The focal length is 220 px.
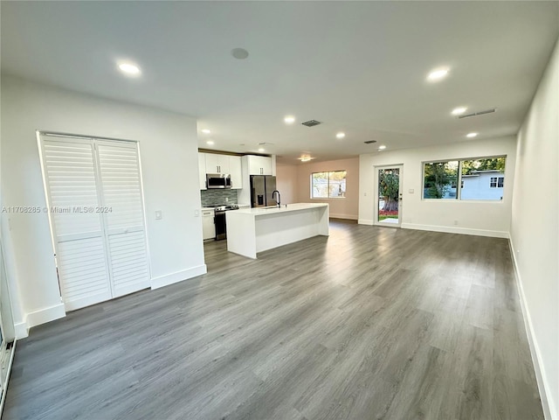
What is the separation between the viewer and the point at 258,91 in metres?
2.70

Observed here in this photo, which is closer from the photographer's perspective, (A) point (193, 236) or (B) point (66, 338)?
(B) point (66, 338)

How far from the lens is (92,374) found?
179 cm

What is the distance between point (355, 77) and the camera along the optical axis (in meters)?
2.41

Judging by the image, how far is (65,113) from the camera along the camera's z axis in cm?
254

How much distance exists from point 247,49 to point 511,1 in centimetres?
184

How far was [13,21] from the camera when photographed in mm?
1521

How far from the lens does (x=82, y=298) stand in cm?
277

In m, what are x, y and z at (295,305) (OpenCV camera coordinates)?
(0.20, 1.16, 2.70)

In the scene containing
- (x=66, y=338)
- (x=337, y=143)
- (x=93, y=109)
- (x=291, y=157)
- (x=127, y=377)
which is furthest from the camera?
(x=291, y=157)

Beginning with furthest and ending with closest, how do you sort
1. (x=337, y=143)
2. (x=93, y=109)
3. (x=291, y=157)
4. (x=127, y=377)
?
(x=291, y=157) > (x=337, y=143) > (x=93, y=109) > (x=127, y=377)

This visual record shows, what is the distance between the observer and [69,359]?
196 centimetres

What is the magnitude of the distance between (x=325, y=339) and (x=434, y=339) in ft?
3.30

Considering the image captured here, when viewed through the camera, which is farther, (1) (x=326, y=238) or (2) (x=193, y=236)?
(1) (x=326, y=238)

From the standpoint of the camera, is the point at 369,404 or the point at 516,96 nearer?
the point at 369,404

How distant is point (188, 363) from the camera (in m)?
1.86

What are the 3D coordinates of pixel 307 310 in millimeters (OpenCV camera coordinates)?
(330, 1164, 2600)

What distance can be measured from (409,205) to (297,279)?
5558mm

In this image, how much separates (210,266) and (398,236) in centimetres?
501

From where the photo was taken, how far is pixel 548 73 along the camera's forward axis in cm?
216

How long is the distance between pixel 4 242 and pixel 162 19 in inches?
102

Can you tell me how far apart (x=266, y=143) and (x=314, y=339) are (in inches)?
192

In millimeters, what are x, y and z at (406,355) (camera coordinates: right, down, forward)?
(1073, 1228, 1885)
